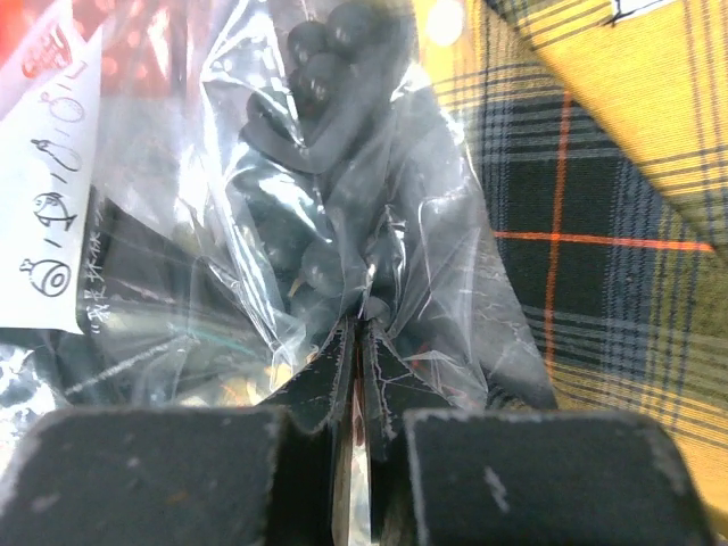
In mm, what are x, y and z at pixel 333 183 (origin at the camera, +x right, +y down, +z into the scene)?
(-10, -31, 149)

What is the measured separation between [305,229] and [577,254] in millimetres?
85

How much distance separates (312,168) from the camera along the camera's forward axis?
0.491 feet

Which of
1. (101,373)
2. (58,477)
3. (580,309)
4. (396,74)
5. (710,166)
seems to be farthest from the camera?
(101,373)

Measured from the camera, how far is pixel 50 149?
6.41 inches

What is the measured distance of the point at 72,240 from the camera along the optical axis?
15.9cm

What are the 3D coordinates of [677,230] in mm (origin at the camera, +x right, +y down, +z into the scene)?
(74, -10, 103)

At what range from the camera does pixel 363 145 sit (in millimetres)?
148

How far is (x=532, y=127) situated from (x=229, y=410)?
0.366 feet

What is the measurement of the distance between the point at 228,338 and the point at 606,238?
127mm

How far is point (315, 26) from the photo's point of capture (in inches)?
6.04

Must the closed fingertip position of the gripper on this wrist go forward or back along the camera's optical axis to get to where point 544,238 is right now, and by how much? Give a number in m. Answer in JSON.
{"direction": "back", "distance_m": 0.026}

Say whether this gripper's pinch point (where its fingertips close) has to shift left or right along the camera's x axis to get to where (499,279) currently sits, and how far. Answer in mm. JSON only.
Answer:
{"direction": "right", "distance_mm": 43}

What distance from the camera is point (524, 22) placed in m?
0.120

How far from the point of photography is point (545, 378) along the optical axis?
13.5 centimetres

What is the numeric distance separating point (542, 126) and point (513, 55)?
0.021 metres

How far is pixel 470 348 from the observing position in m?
0.142

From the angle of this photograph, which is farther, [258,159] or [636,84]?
[258,159]

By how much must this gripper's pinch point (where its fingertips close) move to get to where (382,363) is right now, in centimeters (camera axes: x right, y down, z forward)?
(0.6, 0.4, -4.7)

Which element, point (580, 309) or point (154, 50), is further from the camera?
point (154, 50)

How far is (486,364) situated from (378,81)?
9.8 centimetres

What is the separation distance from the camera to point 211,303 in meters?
0.166

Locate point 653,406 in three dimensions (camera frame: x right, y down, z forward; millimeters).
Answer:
(74, 34, 113)

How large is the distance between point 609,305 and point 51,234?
0.181m

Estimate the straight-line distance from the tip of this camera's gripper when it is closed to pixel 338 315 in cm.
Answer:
0.8

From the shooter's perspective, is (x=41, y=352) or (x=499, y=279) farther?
(x=41, y=352)

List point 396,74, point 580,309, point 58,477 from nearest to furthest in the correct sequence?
point 58,477
point 580,309
point 396,74
